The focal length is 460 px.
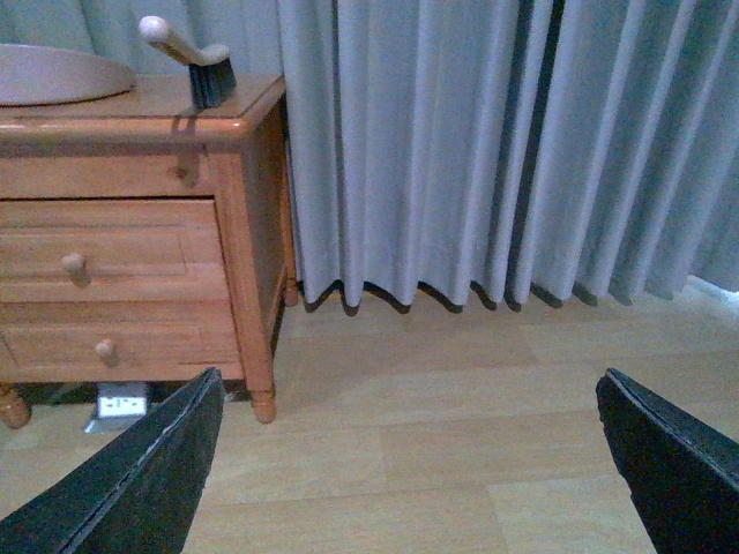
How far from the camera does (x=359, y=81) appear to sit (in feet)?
2.46

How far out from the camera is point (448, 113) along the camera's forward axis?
81.5cm

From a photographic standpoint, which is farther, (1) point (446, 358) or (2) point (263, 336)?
(1) point (446, 358)

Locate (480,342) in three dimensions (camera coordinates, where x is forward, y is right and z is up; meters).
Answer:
(0.981, 0.237, -0.128)

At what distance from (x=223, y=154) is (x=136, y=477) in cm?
50.0

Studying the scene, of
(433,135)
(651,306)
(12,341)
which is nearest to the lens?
(12,341)

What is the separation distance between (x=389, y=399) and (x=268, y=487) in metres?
0.27

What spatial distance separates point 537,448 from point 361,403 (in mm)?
309

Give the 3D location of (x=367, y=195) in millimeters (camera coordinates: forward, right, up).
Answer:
(870, -4, 164)

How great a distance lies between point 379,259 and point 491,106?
35.2cm

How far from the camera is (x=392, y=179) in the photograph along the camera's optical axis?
0.87m

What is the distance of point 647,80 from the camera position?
0.78m

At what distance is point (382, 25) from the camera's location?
0.74 m

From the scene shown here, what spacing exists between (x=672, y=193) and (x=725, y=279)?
0.26 meters

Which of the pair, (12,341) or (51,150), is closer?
(51,150)

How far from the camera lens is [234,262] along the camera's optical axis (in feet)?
1.93

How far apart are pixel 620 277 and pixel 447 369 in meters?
0.44

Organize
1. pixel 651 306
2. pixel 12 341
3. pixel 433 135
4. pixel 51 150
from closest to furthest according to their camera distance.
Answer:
pixel 51 150 → pixel 12 341 → pixel 433 135 → pixel 651 306

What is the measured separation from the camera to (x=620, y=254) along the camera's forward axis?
974 mm

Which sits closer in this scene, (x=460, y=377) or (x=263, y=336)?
(x=263, y=336)

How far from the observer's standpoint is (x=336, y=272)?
97.9cm

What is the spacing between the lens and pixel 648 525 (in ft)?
0.28

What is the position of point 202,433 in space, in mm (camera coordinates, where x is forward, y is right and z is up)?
(87, -32, -29)
